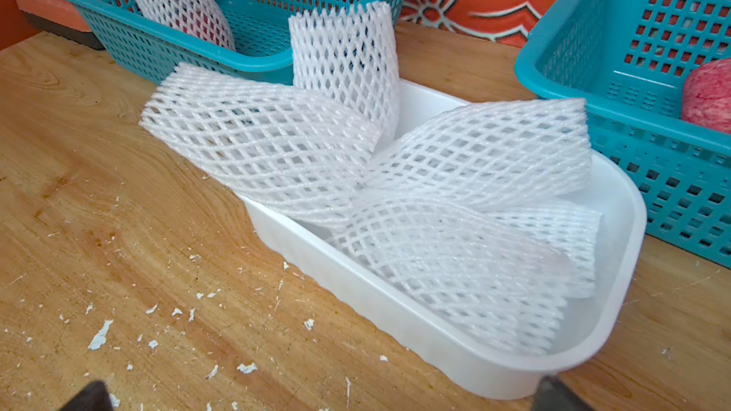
Q1. you're the gripper. is the white tray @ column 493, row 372 less than 0.3 m from your fingertips? Write 1 for yes and 0 for no.
A1. 1

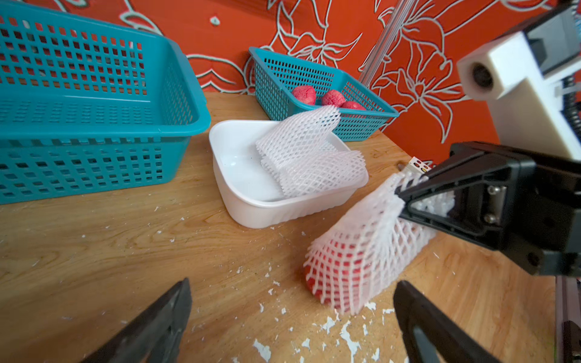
Q2. you're the gripper. is the white tray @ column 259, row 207 less than 0.08 m from your fingertips? Write 1 for yes and 0 for no.
A2. 0

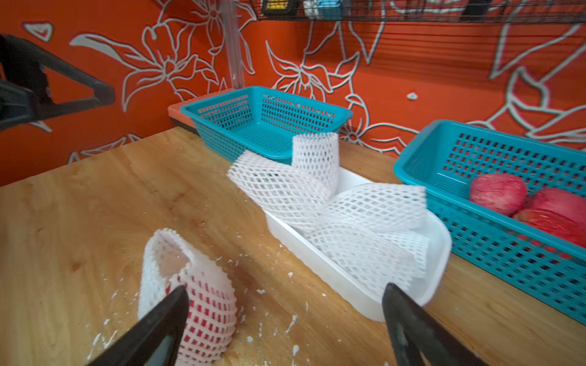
Q3. you're the gripper. is the white tray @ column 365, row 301 less than 0.07 m from your fingertips? Write 1 for yes and 0 for no.
A3. 0

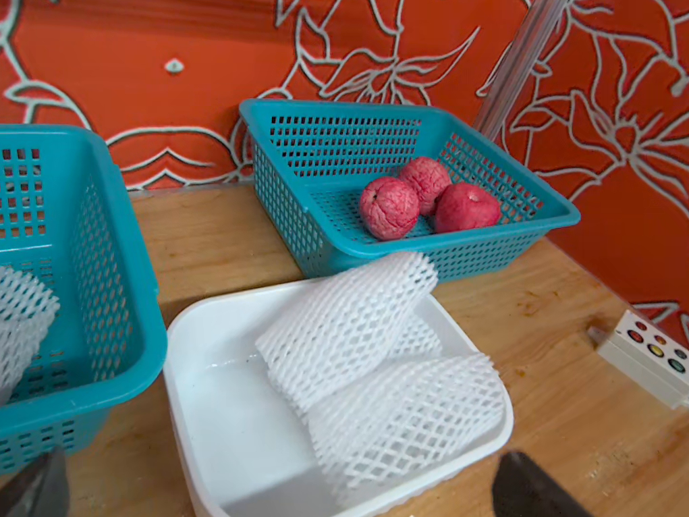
Q4. you're the gripper. is the white tray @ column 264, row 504 less than 0.2 m from your fingertips? Write 1 for yes and 0 for no.
A4. 0

